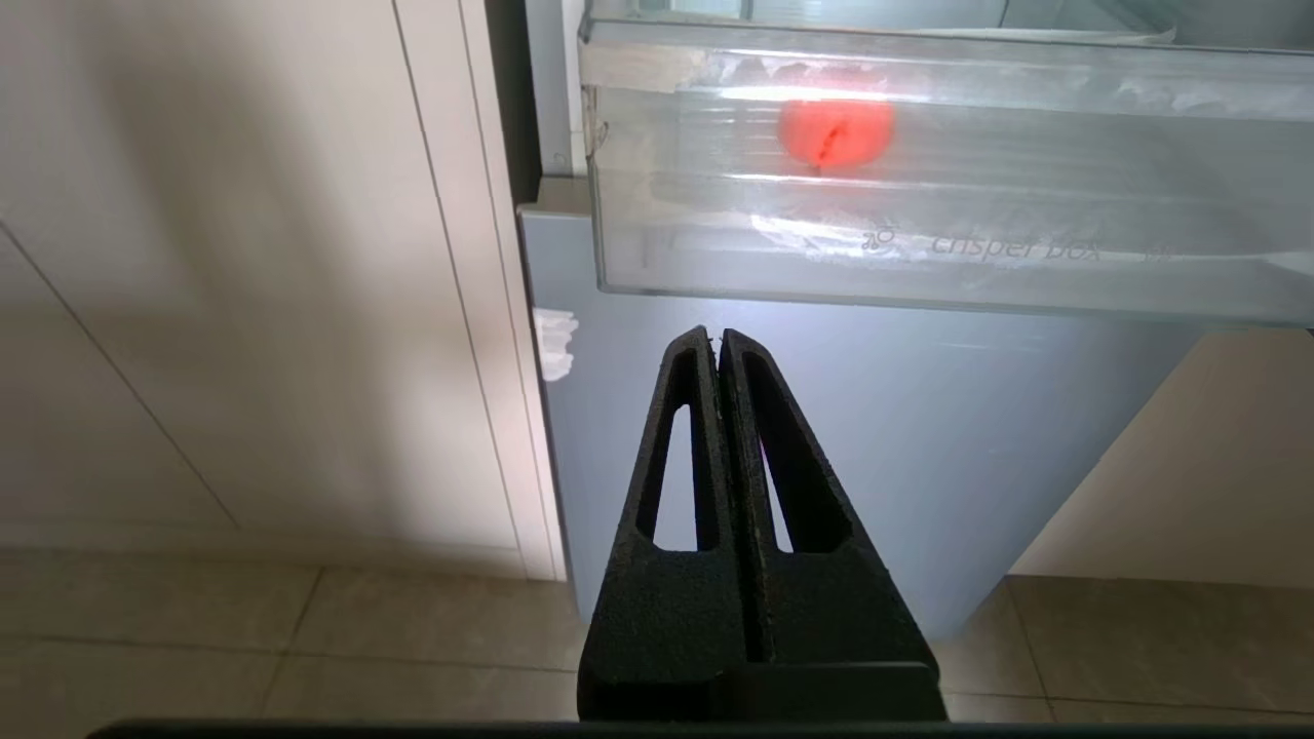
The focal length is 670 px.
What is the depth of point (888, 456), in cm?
73.6
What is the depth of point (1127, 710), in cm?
100.5
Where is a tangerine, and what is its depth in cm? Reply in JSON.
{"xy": [836, 131], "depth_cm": 31.7}
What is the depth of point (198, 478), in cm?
97.9
